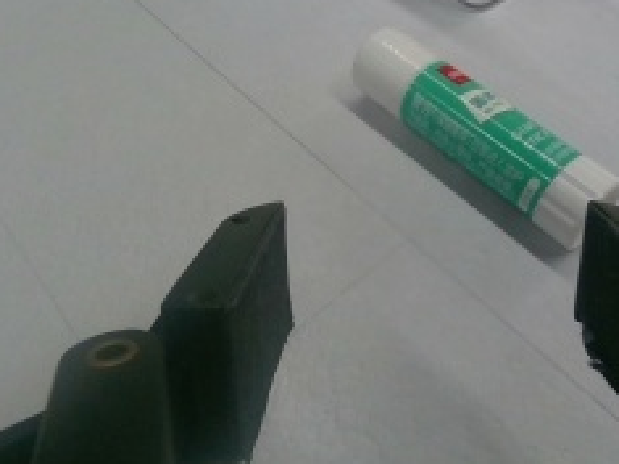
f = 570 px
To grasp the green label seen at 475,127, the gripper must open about 2.3 centimetres.
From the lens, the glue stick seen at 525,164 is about 16.8 centimetres away.
